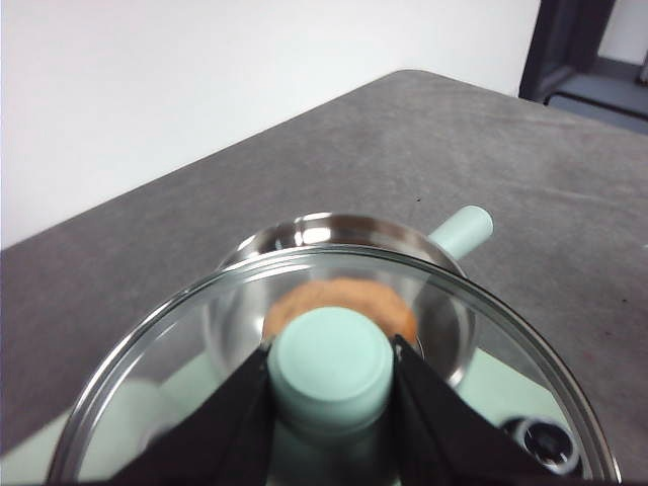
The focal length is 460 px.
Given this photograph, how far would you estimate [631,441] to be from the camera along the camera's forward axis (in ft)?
1.127

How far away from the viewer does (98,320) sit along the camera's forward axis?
43.4cm

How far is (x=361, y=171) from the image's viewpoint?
0.628 metres

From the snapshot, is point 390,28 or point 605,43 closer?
point 390,28

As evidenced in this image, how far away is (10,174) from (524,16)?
1228 mm

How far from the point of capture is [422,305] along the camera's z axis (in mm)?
192

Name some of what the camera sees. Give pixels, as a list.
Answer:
- potato (338, 304)

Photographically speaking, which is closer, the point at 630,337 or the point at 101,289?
the point at 630,337

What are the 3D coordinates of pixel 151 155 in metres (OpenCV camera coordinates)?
(-0.232, -0.114, 0.596)

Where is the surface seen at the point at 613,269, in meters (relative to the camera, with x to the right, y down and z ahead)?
(0.293, 0.027, 0.482)

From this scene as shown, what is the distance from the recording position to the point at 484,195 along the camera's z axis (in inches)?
22.98

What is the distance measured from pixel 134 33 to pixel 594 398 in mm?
578

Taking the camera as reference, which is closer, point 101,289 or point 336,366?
point 336,366

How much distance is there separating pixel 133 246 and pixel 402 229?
0.334m

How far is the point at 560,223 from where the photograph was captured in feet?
1.776

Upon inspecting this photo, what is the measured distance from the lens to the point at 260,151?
0.668 metres

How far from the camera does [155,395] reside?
164 mm

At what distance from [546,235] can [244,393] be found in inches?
19.93
